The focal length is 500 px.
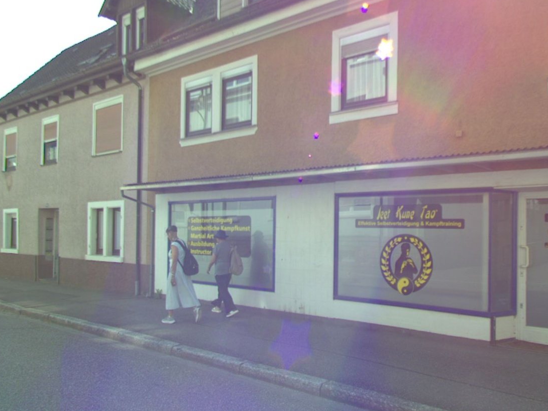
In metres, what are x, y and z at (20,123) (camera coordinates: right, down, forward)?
(-8.31, -2.62, 16.61)

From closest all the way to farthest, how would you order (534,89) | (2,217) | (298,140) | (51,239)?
(534,89)
(298,140)
(51,239)
(2,217)

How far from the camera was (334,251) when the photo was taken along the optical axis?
8290mm

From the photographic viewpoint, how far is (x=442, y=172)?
715 cm

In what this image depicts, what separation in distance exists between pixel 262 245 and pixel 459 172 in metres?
3.93

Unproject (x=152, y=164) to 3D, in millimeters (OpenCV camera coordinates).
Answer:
(-2825, -926, 11714)

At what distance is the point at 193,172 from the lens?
10743 millimetres

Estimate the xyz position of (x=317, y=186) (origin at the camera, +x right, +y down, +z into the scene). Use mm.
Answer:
(749, -309, 8550)

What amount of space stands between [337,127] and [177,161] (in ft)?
13.8

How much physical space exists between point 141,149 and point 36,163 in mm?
5570

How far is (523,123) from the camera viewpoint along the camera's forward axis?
256 inches

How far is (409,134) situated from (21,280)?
13747 millimetres

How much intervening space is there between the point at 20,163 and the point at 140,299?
8.05 meters

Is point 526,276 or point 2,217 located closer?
point 526,276

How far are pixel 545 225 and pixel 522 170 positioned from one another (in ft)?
2.95

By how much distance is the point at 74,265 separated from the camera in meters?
13.8

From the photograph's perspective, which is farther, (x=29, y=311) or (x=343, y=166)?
(x=29, y=311)

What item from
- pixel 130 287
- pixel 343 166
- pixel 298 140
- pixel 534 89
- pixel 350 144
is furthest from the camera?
pixel 130 287

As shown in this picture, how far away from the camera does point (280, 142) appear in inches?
359

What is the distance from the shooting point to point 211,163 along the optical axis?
10.4 metres

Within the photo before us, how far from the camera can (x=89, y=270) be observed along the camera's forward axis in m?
13.3

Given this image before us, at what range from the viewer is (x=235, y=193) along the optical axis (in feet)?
32.2

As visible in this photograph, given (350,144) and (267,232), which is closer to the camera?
(350,144)
